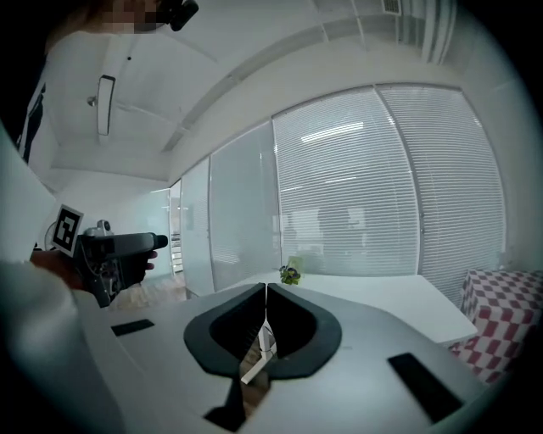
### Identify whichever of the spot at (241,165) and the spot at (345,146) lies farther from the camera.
The spot at (241,165) is farther.

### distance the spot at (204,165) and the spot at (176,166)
I get 1.32 m.

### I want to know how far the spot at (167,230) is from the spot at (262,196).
~2.79 m

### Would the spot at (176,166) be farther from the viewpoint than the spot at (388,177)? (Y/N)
Y

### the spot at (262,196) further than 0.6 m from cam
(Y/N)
Y

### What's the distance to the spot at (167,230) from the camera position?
It's about 2.52 m away.

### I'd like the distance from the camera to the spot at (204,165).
Approximately 1.66 m.

